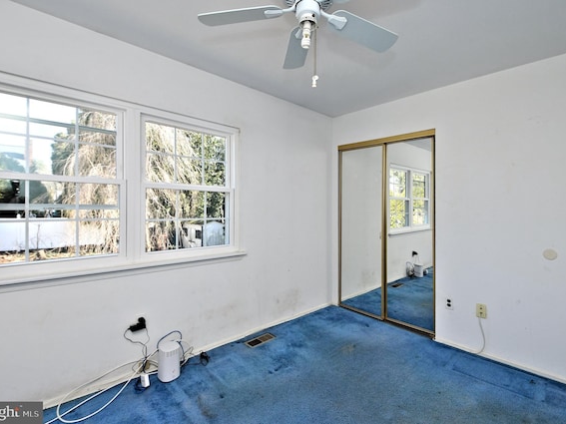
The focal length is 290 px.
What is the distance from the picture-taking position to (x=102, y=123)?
7.42 ft

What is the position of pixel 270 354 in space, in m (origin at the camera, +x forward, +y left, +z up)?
(2.62, 0.11, -1.31)

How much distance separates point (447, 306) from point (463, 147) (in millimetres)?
1585

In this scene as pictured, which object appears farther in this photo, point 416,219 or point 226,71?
point 416,219

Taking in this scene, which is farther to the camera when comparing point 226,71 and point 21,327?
point 226,71

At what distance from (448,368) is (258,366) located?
1615 mm

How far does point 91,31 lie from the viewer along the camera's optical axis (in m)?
2.10

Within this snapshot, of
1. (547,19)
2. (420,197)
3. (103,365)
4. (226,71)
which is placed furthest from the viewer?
(420,197)

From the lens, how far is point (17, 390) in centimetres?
189

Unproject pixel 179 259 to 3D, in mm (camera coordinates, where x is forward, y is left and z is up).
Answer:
(2535, 905, -419)

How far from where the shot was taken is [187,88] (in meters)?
2.59

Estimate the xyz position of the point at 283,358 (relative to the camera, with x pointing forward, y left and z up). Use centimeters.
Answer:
(255, -1, -131)

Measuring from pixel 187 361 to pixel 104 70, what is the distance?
2.43m

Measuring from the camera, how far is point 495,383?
7.09 feet

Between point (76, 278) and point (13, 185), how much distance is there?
2.40ft

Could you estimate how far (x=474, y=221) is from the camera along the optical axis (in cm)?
264

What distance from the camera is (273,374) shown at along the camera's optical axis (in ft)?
7.58

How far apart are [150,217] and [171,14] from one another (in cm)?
152

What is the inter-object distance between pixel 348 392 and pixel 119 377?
1.75m

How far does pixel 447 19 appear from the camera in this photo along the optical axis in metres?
1.83

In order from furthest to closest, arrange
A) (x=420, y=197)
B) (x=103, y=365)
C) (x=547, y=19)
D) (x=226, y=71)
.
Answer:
(x=420, y=197) > (x=226, y=71) > (x=103, y=365) > (x=547, y=19)

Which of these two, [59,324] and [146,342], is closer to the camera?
[59,324]

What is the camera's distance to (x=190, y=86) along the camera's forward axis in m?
2.61
